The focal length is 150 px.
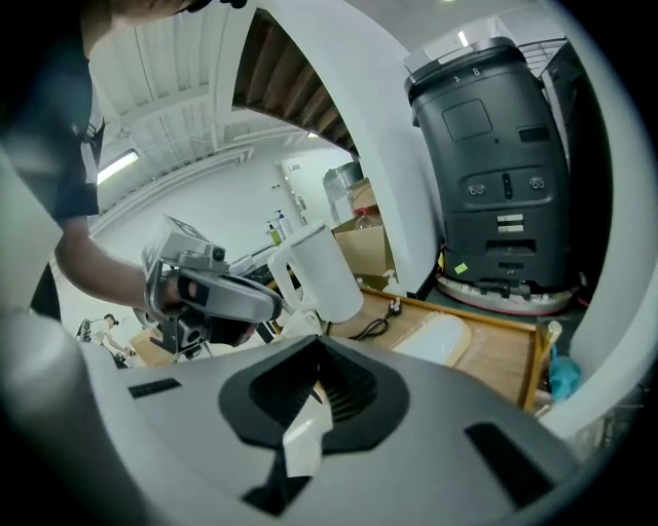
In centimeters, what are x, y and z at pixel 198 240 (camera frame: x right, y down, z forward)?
(-15.8, -2.8, 16.8)

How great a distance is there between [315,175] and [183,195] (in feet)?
9.020

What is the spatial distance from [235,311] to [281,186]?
11.176 ft

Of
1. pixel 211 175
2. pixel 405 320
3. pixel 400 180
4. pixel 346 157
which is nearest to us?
pixel 405 320

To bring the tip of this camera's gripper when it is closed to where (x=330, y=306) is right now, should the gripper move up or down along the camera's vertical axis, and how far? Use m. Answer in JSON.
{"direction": "down", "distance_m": 0.063}

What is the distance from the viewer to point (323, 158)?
3.356 m

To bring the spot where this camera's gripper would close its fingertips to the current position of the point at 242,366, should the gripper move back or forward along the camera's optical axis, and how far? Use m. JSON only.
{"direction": "back", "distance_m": 0.044}

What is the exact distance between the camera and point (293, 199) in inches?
123.81

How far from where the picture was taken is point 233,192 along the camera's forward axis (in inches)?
102.16

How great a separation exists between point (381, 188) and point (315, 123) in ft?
7.020

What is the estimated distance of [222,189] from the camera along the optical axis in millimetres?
2488

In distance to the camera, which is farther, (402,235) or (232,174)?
(232,174)

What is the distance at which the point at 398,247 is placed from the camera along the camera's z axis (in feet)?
2.244

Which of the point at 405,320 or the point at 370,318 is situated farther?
the point at 370,318

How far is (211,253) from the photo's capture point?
0.177 m

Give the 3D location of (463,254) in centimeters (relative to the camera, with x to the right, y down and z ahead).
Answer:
(60.9, -3.7, 53.9)

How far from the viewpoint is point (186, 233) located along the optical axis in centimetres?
15.3

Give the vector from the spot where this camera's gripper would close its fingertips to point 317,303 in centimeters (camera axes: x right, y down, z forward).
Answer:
(-0.7, 5.5, 29.7)

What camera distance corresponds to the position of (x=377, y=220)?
116.8 centimetres

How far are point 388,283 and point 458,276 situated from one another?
13.68 inches

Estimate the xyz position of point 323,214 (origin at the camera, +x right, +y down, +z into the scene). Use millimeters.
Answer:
(19, -1110, 3452)

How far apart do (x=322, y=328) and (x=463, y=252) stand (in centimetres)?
65.9

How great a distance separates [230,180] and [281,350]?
342.3 cm

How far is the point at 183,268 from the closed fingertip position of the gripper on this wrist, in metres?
0.158

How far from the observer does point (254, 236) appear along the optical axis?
2.838 metres

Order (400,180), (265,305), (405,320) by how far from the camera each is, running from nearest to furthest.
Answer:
(265,305)
(405,320)
(400,180)
